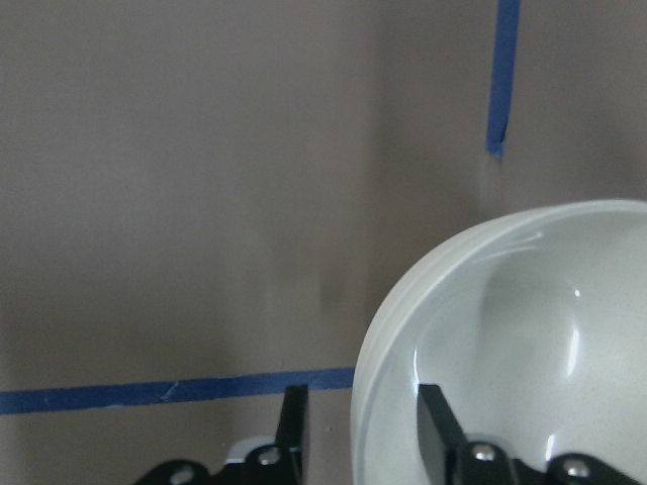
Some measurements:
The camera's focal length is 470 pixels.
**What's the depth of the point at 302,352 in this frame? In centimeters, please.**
20 centimeters

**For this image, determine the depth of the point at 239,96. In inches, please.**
7 inches

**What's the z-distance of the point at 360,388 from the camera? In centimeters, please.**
15 centimeters

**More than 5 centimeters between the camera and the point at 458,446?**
yes

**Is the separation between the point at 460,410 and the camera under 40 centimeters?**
yes

